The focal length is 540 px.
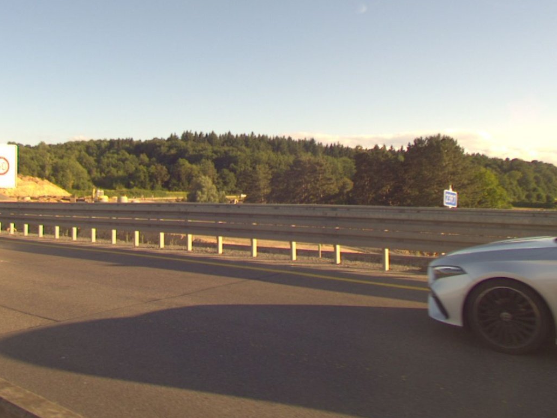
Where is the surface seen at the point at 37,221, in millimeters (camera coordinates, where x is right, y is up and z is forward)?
(-7700, -411, 16801)

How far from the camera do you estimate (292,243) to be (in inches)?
435

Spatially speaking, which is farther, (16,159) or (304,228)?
(16,159)

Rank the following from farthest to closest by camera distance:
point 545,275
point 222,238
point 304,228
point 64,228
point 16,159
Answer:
1. point 16,159
2. point 64,228
3. point 222,238
4. point 304,228
5. point 545,275

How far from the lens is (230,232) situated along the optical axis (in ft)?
39.2

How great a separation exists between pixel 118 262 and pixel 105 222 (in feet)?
11.3

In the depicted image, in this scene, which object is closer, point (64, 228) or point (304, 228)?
point (304, 228)

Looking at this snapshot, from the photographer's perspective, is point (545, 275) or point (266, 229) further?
point (266, 229)

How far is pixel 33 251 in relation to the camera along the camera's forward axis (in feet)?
44.8

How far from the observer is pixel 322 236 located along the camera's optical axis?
34.9 ft

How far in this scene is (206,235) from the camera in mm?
12394

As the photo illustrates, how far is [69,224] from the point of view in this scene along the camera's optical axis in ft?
51.5

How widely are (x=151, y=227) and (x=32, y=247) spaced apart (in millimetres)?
4186

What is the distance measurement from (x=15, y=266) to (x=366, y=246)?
7.09 m

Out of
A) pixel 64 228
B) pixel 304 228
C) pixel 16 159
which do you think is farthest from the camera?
pixel 16 159

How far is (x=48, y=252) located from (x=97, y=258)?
2.51 metres

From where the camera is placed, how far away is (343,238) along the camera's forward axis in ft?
34.3

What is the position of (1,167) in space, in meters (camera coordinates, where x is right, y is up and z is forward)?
(-10.63, 1.52, 19.85)

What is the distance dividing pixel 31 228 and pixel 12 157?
476 centimetres

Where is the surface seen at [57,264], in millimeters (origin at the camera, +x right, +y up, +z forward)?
(-4677, -1160, 11173)

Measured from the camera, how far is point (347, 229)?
10.3 m

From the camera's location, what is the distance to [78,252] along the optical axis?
43.9 ft

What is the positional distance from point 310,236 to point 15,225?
14.0 metres
